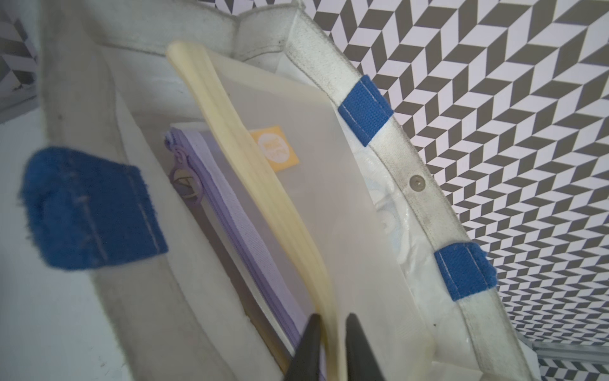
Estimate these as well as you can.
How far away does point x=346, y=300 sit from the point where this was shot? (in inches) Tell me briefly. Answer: Point x=346, y=300 appears at a camera distance of 5.2 inches.
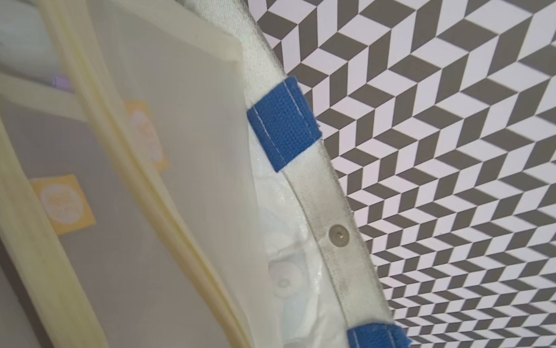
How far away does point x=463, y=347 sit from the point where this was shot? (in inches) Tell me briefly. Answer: Point x=463, y=347 appears at a camera distance of 19.3 inches.
